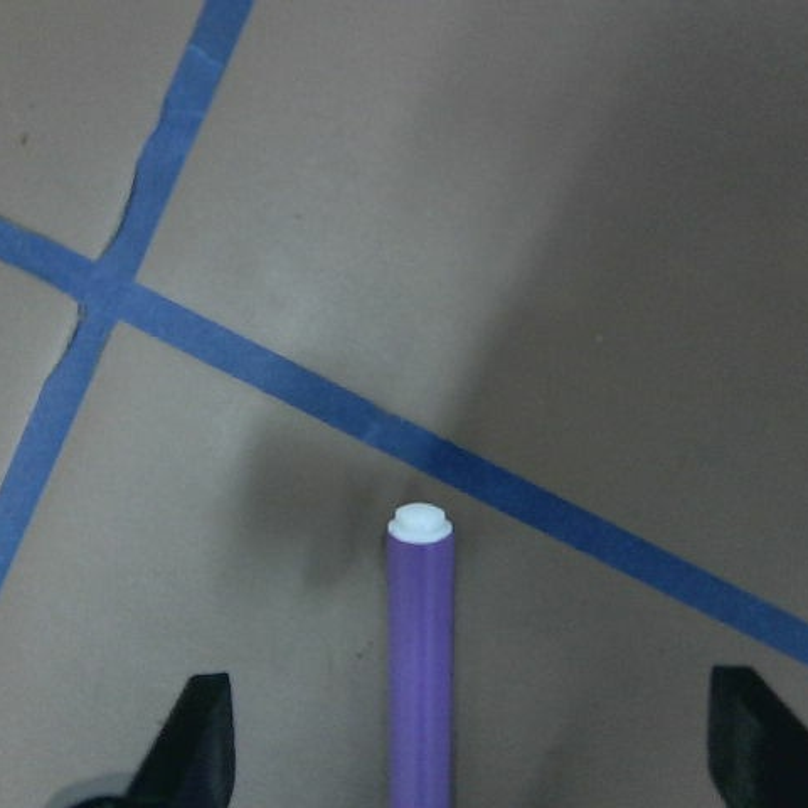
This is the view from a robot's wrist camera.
### How far must the arm move sideways so the gripper is aligned with the purple pen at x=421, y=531? No need to be exact.
Left by 0.01 m.

### How far in front of the end effector tip, along its axis, is the purple pen?
A) 0.06 m
B) 0.03 m
C) 0.04 m
B

